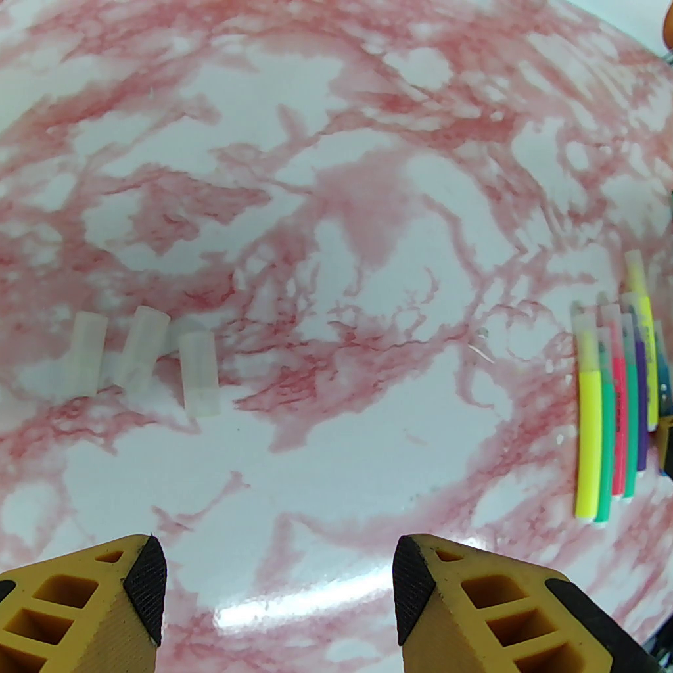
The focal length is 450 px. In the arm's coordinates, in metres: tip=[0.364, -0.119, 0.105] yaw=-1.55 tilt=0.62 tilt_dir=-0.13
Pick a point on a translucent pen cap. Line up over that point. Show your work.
Translucent pen cap: pixel (585, 328)
Going straight down, the gripper lands at: (230, 473)
Error right in the picture ≈ 0.207 m
Error up in the picture ≈ 0.068 m
Picture right, in the arm's axes = (cos(yaw), sin(yaw)) = (cos(-1.55), sin(-1.55)) = (0.021, -1.000)
Picture up, in the arm's axes = (-sin(yaw), cos(yaw)) = (1.000, 0.021)
Move = error right × picture right + error up × picture up = 0.207 × (0.021, -1.000) + 0.068 × (1.000, 0.021) = (0.072, -0.206) m
New position = tip + move = (0.364, -0.119) + (0.072, -0.206) = (0.436, -0.325) m
Distance to move = √(0.072² + (-0.206)²) = 0.218 m
Lined up to begin with (within 0.02 m)? 0.218 ≥ 0.02, so no
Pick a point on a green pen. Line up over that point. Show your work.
Green pen: pixel (608, 394)
Going straight down, the gripper lands at: (230, 473)
Error right in the picture ≈ 0.226 m
Error up in the picture ≈ 0.027 m
Picture right, in the arm's axes = (cos(yaw), sin(yaw)) = (cos(-1.55), sin(-1.55)) = (0.021, -1.000)
Picture up, in the arm's axes = (-sin(yaw), cos(yaw)) = (1.000, 0.021)
Move = error right × picture right + error up × picture up = 0.226 × (0.021, -1.000) + 0.027 × (1.000, 0.021) = (0.032, -0.225) m
New position = tip + move = (0.364, -0.119) + (0.032, -0.225) = (0.396, -0.344) m
Distance to move = √(0.032² + (-0.225)²) = 0.227 m
Lined up to begin with (within 0.02 m)? 0.227 ≥ 0.02, so no
